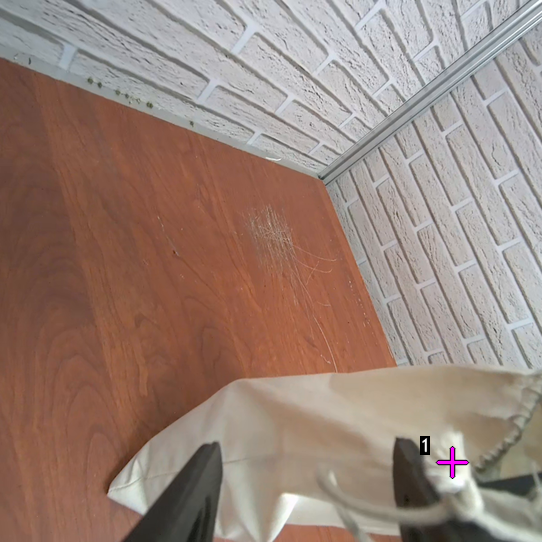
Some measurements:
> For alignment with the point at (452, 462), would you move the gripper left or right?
right
